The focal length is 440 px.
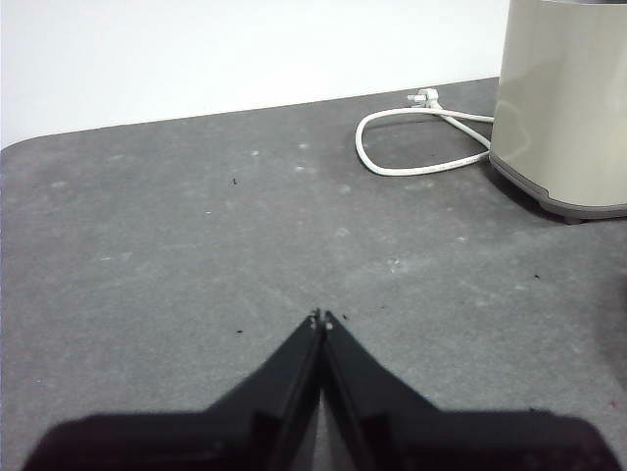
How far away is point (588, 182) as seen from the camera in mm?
354

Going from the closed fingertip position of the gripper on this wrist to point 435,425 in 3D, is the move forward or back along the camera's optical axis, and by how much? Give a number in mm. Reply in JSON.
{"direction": "back", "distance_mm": 78}

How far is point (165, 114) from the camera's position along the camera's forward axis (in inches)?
28.86

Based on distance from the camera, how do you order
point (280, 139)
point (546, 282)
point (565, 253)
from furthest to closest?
point (280, 139) > point (565, 253) > point (546, 282)

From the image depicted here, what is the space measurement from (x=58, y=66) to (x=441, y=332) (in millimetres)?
677

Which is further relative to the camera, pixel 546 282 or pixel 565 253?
pixel 565 253

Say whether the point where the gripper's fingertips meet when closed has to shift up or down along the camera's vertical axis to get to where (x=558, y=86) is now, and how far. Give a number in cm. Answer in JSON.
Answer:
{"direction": "up", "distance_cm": 14.0}

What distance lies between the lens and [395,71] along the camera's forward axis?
30.47 inches

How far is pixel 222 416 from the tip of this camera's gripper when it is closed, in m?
0.076

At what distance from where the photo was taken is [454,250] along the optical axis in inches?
14.43

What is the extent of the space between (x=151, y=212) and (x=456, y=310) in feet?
1.049

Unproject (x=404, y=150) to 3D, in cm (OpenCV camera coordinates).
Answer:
(10.4, -10.7, 55.5)

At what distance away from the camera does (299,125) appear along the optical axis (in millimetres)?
666

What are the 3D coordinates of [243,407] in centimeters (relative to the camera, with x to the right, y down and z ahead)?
(-1.4, 3.1, 7.9)

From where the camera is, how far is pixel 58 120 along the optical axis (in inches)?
27.70

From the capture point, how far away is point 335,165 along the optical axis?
532 millimetres

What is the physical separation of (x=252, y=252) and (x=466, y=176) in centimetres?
24.8

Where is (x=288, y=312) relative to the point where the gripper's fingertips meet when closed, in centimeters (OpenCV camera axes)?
(-2.3, 2.8, 18.5)

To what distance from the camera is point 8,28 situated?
626 mm

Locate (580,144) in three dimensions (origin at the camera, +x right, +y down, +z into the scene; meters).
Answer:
(0.199, -0.070, 0.343)

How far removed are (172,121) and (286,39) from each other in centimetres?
22.5

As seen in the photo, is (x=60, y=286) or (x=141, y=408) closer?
(x=141, y=408)

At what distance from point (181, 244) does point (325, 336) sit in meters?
0.321

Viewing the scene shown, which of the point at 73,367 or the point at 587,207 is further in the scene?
the point at 587,207

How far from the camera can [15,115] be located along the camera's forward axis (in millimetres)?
686

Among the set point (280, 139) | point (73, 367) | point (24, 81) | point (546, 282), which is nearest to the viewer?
point (73, 367)

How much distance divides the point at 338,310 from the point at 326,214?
14.0cm
